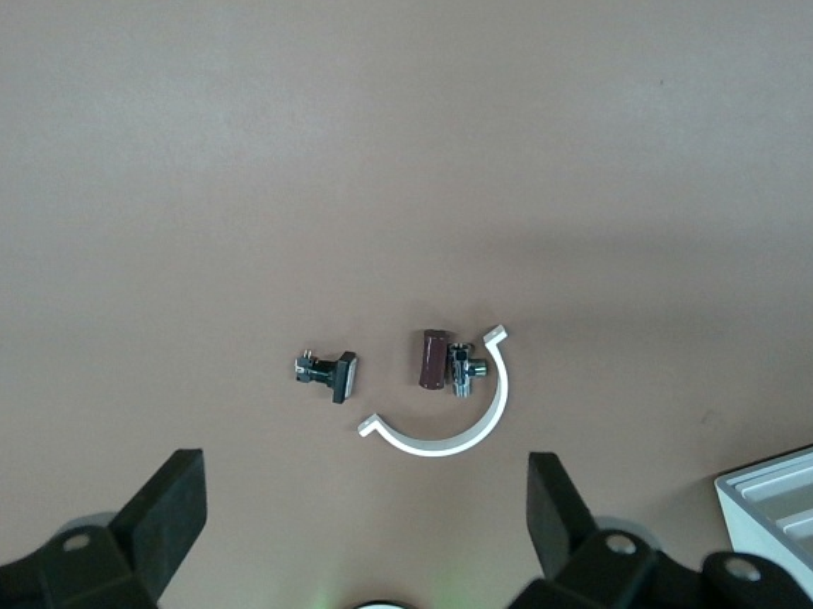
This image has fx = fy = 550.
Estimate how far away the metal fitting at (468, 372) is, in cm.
62.4
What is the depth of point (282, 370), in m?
0.618
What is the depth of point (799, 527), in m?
0.566
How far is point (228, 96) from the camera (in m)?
0.560
